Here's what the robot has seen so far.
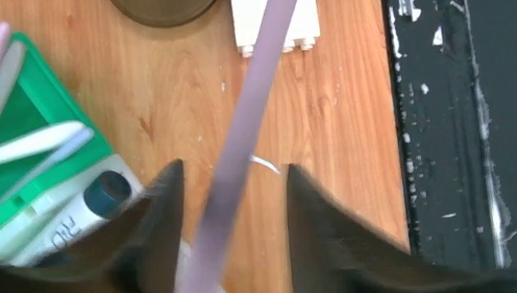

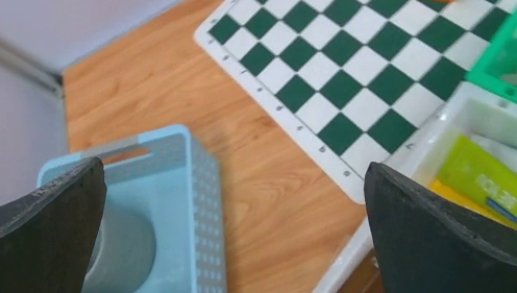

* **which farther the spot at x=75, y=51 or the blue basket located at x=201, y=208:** The spot at x=75, y=51
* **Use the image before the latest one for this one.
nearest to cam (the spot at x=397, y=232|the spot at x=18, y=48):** The spot at x=18, y=48
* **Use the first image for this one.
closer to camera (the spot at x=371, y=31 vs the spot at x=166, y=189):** The spot at x=166, y=189
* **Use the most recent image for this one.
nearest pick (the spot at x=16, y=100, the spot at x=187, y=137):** The spot at x=187, y=137
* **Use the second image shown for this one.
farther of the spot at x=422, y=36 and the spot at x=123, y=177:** The spot at x=123, y=177
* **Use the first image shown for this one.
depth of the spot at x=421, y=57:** 37.2 centimetres
